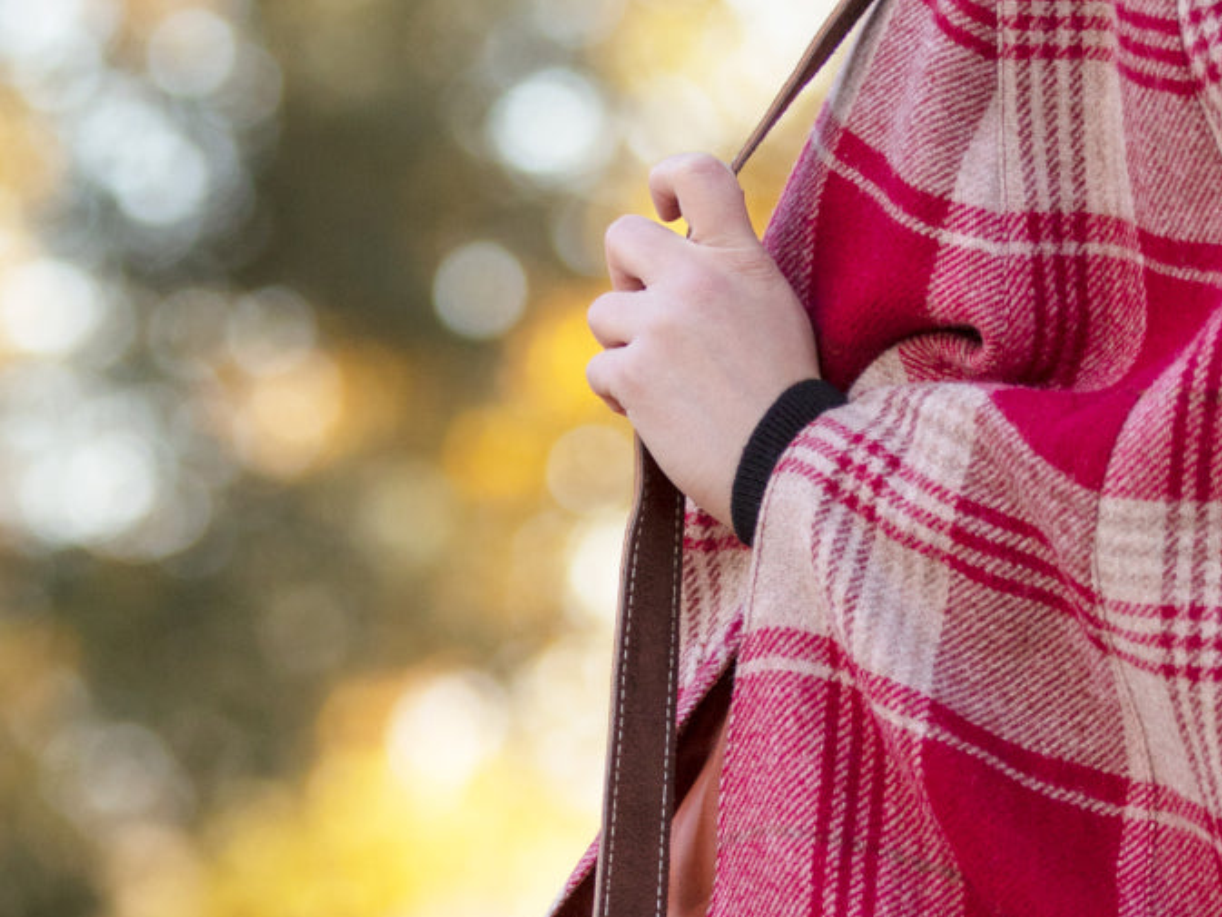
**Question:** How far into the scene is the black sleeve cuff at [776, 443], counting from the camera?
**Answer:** 1492 millimeters.

